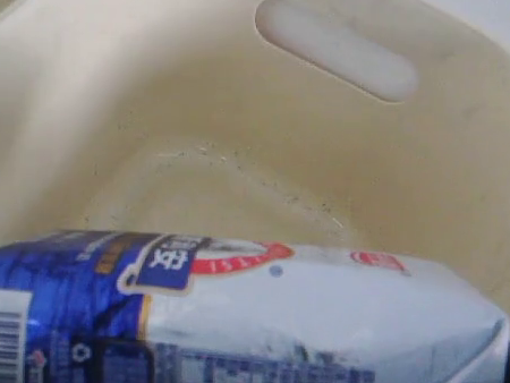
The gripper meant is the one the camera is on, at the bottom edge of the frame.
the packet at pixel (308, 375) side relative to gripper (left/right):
right
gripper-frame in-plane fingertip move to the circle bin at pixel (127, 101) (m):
0.047 to the left, 0.031 up
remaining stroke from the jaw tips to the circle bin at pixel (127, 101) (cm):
16.4
